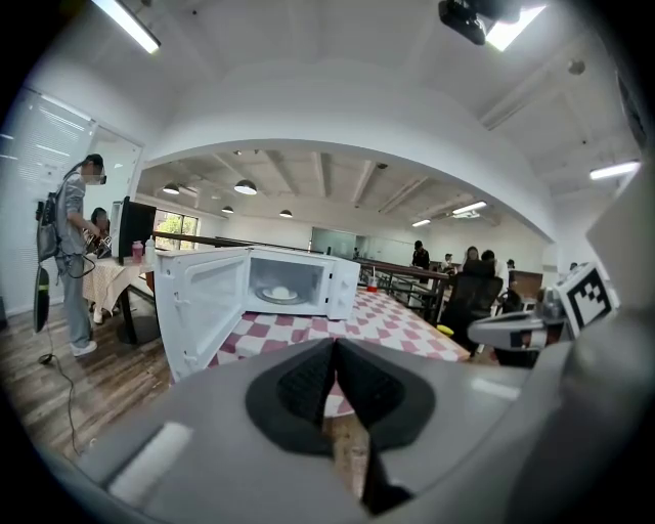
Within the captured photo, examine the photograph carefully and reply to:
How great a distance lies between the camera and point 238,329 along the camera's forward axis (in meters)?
0.438

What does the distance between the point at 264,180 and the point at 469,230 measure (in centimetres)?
718.4

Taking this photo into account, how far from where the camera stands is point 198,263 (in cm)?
22.6

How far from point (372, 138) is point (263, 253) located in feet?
5.669

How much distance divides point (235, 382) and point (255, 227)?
5845 millimetres

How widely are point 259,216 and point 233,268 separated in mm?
5440

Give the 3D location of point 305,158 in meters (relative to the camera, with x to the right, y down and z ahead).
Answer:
(-0.675, -2.853, 3.758)

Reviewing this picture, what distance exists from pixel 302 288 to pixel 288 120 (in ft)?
6.254

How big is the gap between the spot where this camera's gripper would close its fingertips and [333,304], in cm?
52.0

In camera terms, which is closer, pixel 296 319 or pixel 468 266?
pixel 296 319

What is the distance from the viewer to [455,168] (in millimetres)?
1420

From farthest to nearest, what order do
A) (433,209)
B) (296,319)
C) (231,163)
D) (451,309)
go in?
(433,209) > (231,163) > (451,309) > (296,319)

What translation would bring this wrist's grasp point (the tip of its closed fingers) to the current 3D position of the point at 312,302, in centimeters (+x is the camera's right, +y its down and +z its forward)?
(-8.4, 12.7, 55.1)

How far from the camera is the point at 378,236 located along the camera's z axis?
208.92 inches

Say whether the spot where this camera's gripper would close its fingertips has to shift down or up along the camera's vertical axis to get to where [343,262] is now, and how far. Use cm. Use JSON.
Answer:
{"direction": "up", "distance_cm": 4.9}

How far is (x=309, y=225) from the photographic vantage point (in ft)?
16.945

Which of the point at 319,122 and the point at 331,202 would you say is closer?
the point at 319,122

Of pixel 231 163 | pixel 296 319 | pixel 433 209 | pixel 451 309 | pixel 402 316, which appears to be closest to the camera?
pixel 296 319

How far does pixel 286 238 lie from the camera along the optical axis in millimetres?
5134

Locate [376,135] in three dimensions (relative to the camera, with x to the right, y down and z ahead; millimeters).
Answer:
(513, -1404, 1399)

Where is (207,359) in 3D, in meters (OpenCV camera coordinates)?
(-0.266, 0.214, 0.248)

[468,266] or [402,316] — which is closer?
[402,316]

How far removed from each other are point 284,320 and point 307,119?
6.670ft

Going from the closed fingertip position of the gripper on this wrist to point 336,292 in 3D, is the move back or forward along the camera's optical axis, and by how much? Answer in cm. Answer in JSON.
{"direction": "forward", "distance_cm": 50.4}

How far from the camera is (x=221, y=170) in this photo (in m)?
3.658

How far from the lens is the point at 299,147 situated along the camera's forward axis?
1520 mm

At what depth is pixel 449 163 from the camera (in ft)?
4.648
